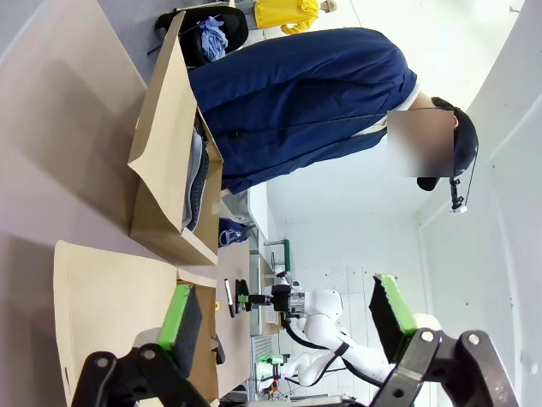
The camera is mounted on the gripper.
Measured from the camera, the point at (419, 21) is 230.7cm away.
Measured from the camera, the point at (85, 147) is 33.5cm away.
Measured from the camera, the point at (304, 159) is 85.0cm away.
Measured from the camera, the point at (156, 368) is 8.1cm away.
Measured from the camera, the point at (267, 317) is 221.8cm away.
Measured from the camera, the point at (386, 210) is 392.4cm away.
